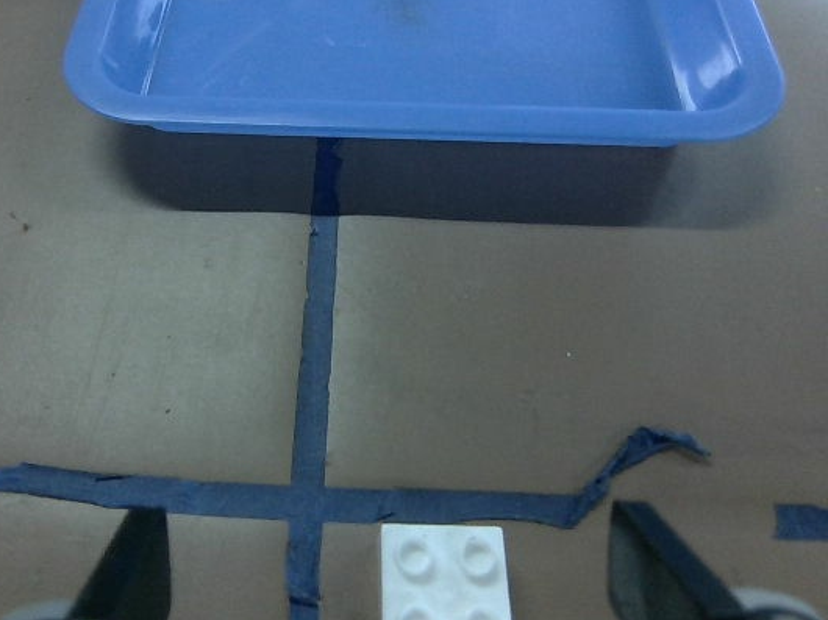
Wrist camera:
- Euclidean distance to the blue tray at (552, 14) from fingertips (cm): 25.2
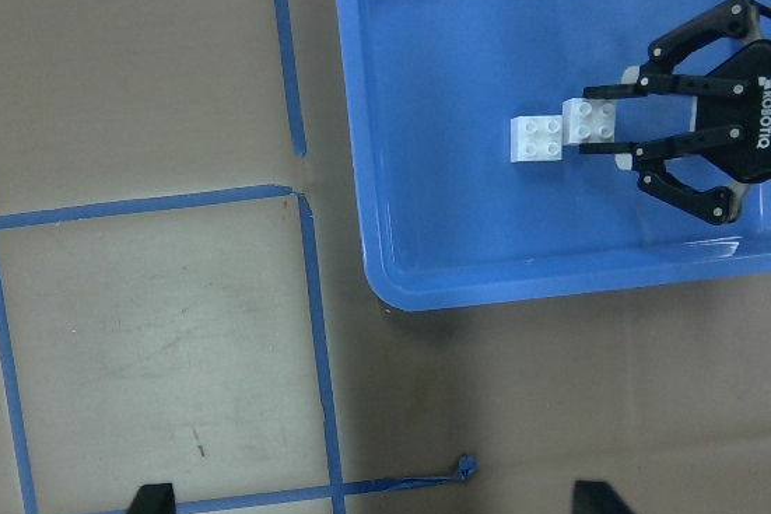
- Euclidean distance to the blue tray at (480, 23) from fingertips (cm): 40.7
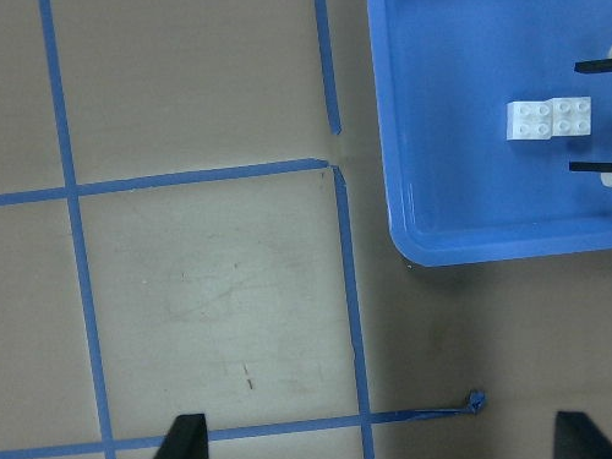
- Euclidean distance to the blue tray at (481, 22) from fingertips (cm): 41.8
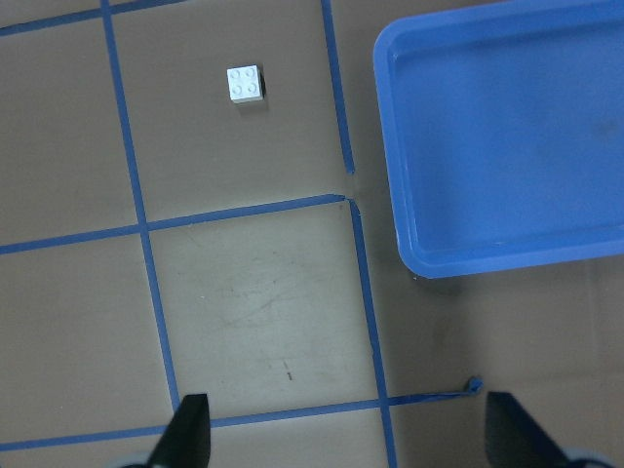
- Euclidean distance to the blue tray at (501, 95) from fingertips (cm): 42.0
